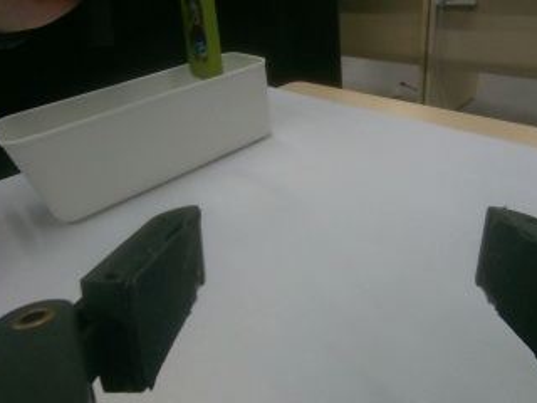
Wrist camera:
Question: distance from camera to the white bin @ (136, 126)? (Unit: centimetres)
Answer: 35.8 cm.

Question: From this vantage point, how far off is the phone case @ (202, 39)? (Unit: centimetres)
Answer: 39.6 cm.

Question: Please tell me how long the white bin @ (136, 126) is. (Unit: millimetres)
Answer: 259 mm.

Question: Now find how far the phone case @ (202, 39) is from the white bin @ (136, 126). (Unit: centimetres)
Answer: 12.2 cm.

